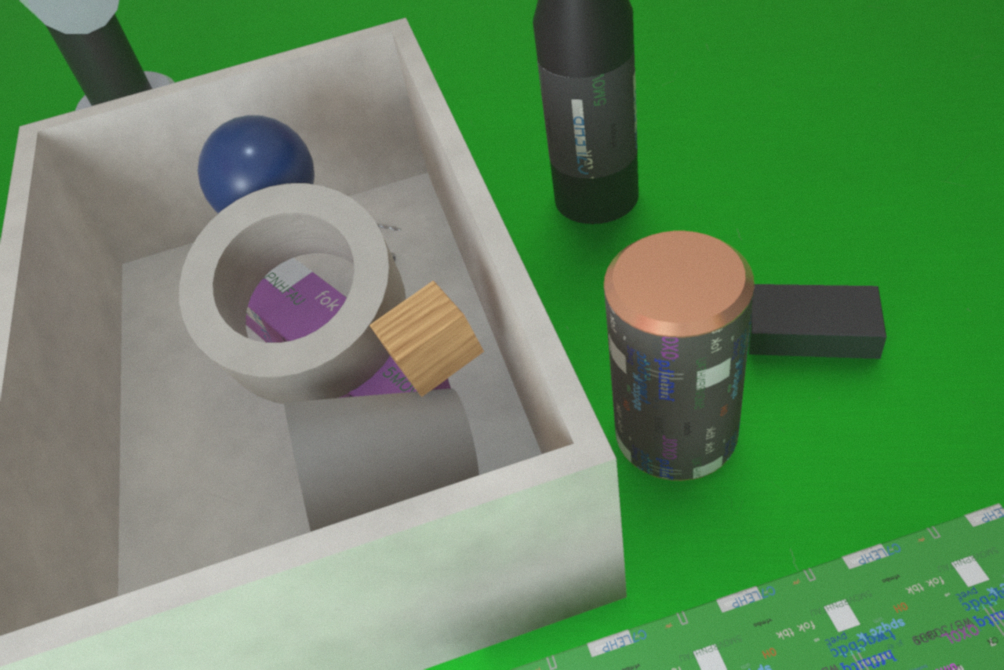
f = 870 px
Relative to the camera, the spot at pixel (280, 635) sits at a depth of 13.8 in.
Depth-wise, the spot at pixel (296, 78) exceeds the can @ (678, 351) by 8.0 in.
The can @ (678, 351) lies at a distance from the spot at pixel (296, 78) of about 13.5 in.
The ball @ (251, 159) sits 19.0 in from the camera.
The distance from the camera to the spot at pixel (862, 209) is 22.6 in.
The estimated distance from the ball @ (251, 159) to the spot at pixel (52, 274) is 5.4 in.
